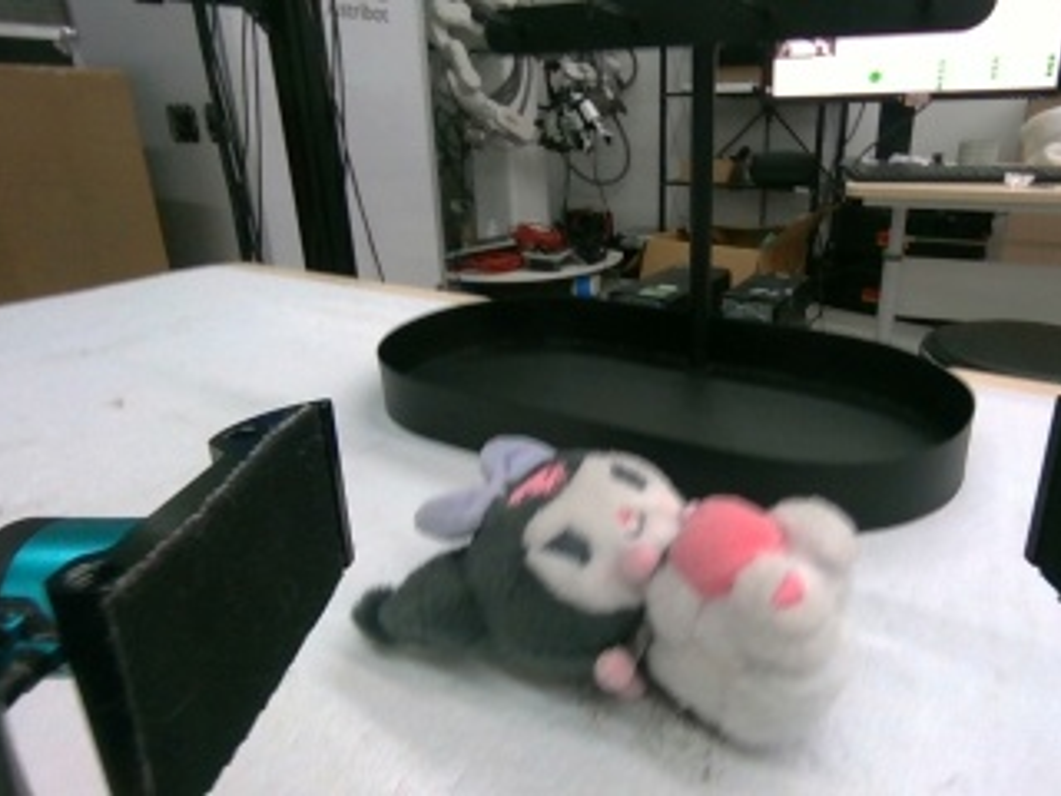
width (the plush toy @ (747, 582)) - 43 mm
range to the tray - 362 mm
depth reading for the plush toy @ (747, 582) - 160 mm
